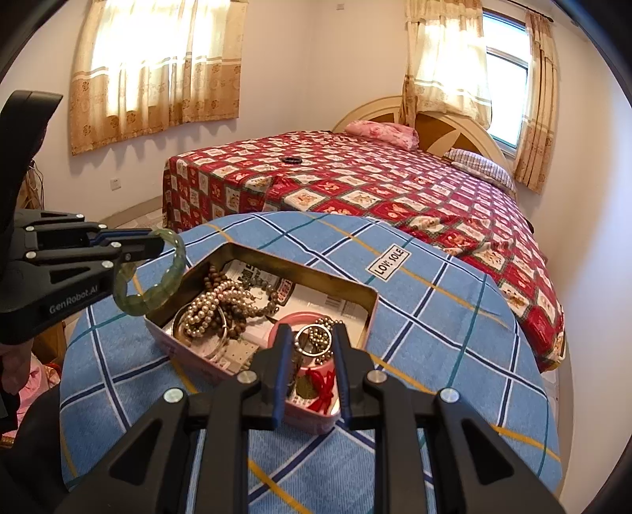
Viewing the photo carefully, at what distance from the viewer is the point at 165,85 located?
1150 millimetres

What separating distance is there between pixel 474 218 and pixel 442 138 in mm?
1595

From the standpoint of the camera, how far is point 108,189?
1290 mm

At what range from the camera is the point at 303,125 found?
2.514 m

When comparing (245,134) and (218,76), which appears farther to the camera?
(245,134)

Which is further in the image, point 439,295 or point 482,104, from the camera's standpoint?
point 482,104

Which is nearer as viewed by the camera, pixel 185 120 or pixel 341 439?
pixel 341 439

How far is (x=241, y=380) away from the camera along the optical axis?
7.1 cm

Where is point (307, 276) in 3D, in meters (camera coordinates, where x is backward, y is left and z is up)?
(-0.276, 0.001, -0.007)

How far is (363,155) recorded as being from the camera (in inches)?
45.53

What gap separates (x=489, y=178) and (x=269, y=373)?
6.439ft

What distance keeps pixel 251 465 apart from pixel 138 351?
0.159 m

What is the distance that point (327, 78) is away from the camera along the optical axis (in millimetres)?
2030

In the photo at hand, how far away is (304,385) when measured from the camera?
19.6 cm

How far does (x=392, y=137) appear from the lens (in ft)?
5.362

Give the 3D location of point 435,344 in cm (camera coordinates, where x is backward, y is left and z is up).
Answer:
(-24.3, -14.7, -8.6)

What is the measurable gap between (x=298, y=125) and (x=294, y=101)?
0.318m

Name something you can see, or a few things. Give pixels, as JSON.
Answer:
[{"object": "bangle", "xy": [158, 293]}, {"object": "pearl necklace", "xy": [205, 308]}, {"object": "thin metal ring", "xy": [314, 329]}]
